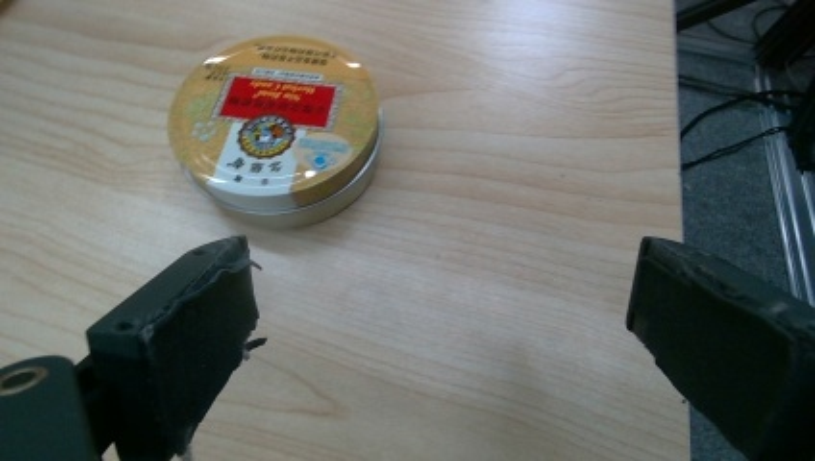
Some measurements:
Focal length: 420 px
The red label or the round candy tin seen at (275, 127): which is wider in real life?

round candy tin

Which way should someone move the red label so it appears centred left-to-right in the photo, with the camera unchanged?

right

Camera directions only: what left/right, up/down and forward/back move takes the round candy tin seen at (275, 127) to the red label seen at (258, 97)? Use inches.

0.3 to the left; 0.5 up; 0.2 forward

